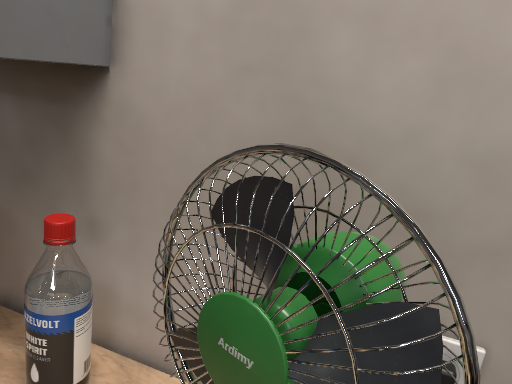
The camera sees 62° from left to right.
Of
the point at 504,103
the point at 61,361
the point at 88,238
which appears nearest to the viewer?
the point at 504,103

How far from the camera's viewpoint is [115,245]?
0.607 m

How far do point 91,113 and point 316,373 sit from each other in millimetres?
452

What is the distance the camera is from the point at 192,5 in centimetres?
48.7

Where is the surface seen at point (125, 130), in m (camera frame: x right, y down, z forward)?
(-0.172, -0.081, 0.557)

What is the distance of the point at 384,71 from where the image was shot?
1.411 ft

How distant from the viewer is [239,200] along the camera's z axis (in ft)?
1.056

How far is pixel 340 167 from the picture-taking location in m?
0.256

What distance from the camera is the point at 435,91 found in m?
0.417

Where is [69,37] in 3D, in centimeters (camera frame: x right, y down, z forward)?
(-20.8, -17.2, 47.1)

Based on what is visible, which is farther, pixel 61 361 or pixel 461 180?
pixel 61 361

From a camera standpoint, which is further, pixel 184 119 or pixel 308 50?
pixel 184 119

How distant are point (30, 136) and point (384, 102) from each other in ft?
1.635

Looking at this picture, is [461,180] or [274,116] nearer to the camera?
[461,180]

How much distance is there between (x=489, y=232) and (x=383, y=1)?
25.5cm

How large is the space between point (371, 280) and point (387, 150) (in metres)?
0.186

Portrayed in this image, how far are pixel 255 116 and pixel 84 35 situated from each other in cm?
22.0

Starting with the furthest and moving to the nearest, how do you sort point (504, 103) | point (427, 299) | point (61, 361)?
point (61, 361) > point (427, 299) > point (504, 103)

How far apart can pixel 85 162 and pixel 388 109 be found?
0.410m

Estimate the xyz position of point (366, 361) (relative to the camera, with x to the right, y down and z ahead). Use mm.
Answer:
(71, 108, 270)

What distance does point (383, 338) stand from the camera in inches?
10.50

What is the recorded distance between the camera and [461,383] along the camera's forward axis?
463mm

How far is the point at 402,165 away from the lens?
17.46 inches
